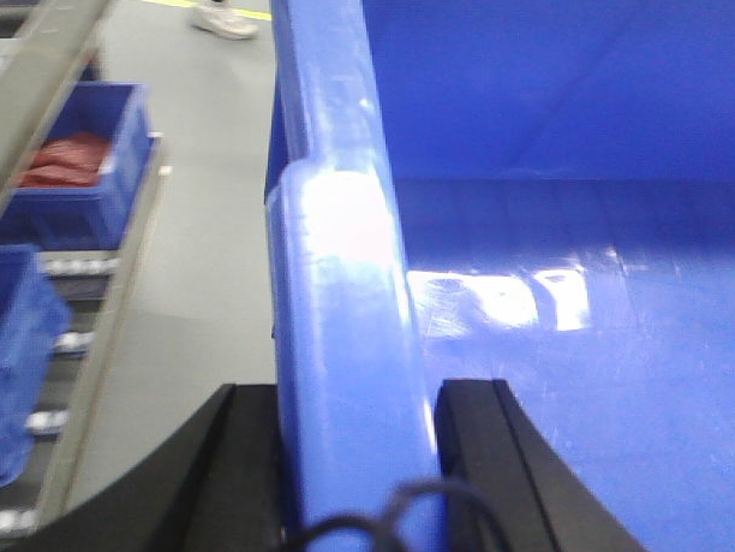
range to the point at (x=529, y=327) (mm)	302
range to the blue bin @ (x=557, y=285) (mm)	318
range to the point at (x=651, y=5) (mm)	246
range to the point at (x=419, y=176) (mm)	323
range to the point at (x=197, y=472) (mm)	82
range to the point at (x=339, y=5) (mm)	140
